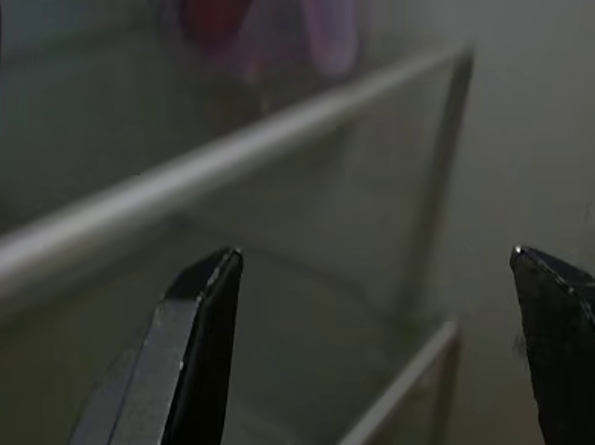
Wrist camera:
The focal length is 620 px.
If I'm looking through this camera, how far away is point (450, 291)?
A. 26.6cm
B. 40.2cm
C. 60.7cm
B
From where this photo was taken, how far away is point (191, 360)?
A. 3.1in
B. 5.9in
A
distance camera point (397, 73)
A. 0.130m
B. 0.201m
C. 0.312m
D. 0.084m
C
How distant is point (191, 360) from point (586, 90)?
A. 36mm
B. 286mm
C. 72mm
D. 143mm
B
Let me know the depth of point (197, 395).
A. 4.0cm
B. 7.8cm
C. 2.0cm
B
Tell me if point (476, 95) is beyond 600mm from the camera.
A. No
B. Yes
A
